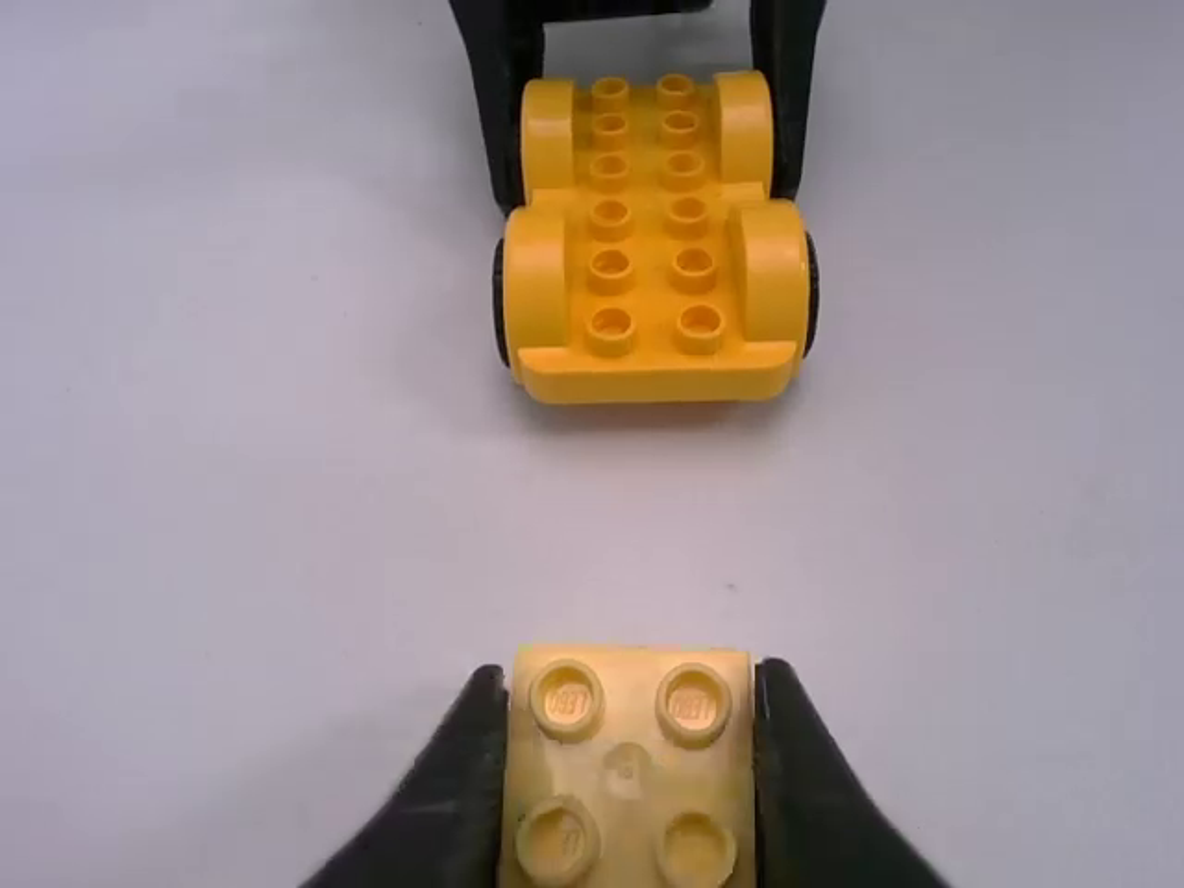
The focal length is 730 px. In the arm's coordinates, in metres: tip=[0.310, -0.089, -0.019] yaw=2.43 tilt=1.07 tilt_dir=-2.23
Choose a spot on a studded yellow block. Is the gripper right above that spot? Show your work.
Studded yellow block: at (631, 790)
Where the gripper would land: (611, 713)
Error right in the image ≈ 0.004 m
Error up in the image ≈ -0.011 m
Image right, in the arm's axes = (cos(yaw), sin(yaw)) = (cos(2.43), sin(2.43)) = (-0.757, 0.653)
Image up, in the arm's axes = (-sin(yaw), cos(yaw)) = (-0.653, -0.757)
Move = error right × image right + error up × image up = 0.004 × (-0.757, 0.653) + (-0.011) × (-0.653, -0.757) = (0.004, 0.011) m
Target = tip + move = (0.310, -0.089) + (0.004, 0.011) = (0.314, -0.078) m
Distance to move = √(0.004² + 0.011²) = 0.012 m
Lined up (within 0.02 m)? 0.012 < 0.02, so yes
